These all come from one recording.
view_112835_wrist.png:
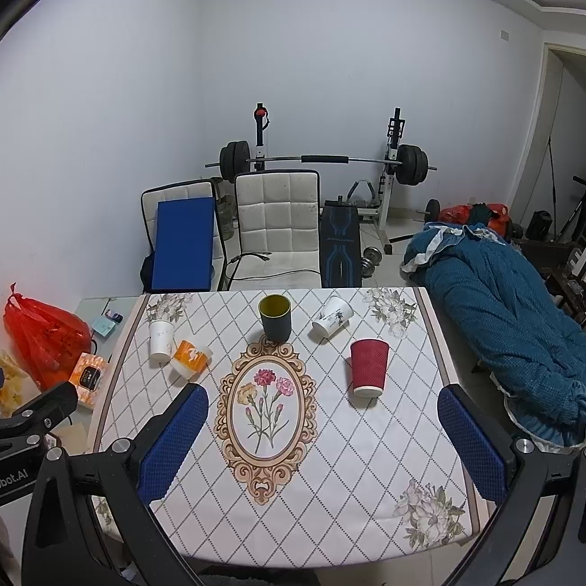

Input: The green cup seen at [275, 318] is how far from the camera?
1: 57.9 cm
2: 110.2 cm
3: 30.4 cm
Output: 1
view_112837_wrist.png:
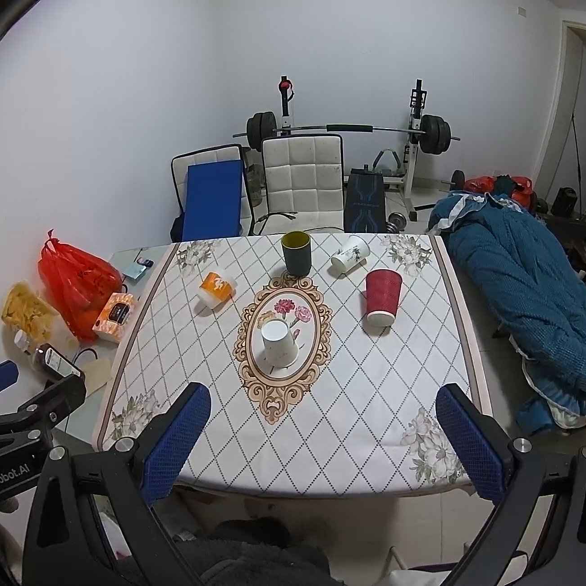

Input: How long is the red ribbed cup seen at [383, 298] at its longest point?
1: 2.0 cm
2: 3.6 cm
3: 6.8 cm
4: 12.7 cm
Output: 4
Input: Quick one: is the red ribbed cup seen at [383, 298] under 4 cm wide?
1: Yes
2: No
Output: 2
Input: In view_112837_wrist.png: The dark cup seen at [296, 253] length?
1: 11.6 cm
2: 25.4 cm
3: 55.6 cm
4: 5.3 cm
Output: 1
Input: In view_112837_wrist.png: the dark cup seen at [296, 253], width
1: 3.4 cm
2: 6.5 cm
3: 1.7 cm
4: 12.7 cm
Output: 2
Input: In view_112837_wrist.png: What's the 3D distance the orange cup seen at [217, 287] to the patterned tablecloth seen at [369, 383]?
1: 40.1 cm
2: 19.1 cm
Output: 1
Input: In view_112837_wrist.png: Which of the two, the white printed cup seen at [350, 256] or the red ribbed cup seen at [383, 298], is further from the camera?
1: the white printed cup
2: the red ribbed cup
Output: 1
